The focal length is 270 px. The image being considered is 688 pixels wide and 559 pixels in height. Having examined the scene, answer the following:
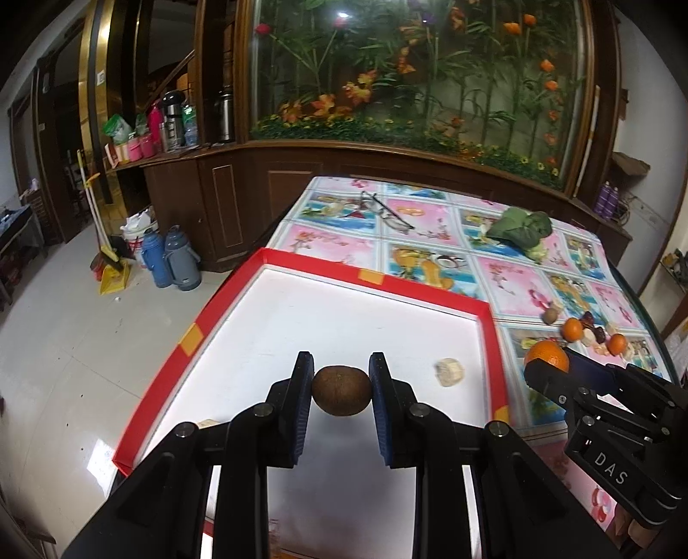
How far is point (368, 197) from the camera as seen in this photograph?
0.47 meters

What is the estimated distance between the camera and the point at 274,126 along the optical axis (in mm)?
1060

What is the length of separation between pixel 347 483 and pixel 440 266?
0.29m

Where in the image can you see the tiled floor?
[64, 344]

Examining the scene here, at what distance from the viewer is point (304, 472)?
0.461ft

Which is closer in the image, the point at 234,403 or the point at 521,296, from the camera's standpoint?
the point at 234,403

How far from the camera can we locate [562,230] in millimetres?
435

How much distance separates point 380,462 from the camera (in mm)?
149

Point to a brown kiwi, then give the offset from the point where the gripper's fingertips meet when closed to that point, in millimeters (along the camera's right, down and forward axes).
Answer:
(341, 391), offset (0, 6, -27)

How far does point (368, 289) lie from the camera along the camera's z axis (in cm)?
27.1

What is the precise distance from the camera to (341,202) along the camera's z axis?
458mm

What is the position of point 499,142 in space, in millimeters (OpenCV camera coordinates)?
(775, -730, 976)

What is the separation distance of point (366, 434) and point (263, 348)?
0.11 metres

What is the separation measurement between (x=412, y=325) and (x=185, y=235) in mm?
1351

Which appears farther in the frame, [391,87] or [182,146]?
[182,146]

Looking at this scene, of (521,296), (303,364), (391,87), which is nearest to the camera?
(303,364)

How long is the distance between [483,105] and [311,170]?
0.90 meters

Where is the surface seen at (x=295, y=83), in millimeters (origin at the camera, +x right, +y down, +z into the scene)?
(-210, -959, 937)

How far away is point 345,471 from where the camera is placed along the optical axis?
14.3 centimetres

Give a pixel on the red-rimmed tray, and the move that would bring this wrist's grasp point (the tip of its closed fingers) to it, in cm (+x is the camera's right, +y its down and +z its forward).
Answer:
[378, 281], offset (3.8, -4.4, 13.4)
